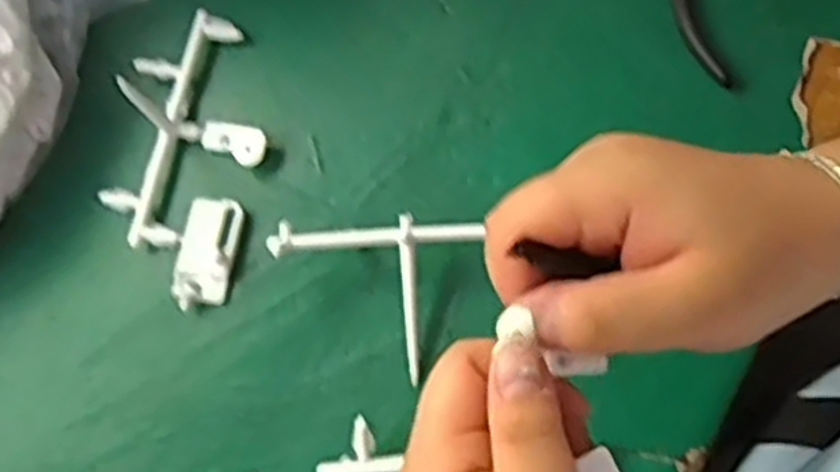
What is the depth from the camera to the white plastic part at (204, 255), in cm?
43.4
